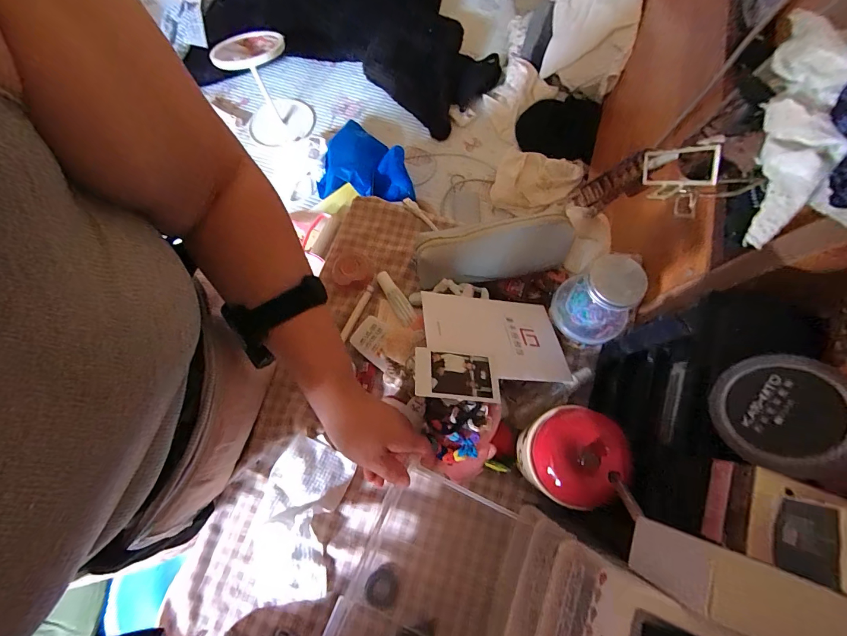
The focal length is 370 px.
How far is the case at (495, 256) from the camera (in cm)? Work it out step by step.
Edges: (415, 264), (574, 238)
Real size ≈ 20.7 cm
Size in pixels = sqrt((574 - 415)^2 + (264 - 238)^2) = 161 px
Distance = focal length * real size / size in pixels = 370 * 20.7 / 161 = 47.6 cm
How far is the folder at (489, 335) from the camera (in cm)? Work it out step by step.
Edges: (424, 330), (562, 347)
Real size ≈ 15.4 cm
Size in pixels = sqrt((562 - 424)^2 + (347 - 330)^2) = 139 px
Distance = focal length * real size / size in pixels = 370 * 15.4 / 139 = 41.0 cm
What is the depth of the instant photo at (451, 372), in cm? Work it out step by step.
Edges: (414, 373), (498, 381)
Real size ≈ 8.3 cm
Size in pixels = sqrt((498 - 414)^2 + (381 - 373)^2) = 84 px
Distance = focal length * real size / size in pixels = 370 * 8.3 / 84 = 36.6 cm
